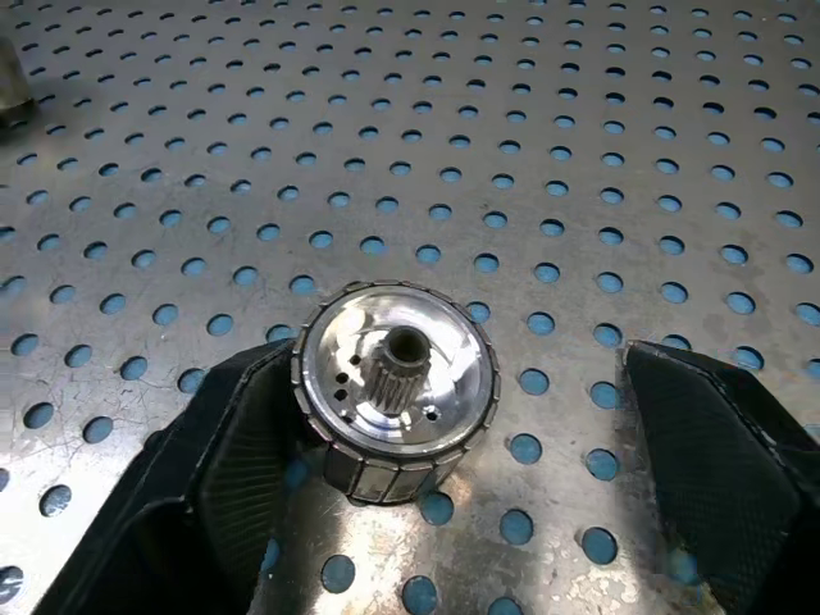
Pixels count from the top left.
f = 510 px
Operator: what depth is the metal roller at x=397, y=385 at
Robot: 8.5 cm
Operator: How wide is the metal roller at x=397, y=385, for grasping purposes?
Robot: 3.5 cm
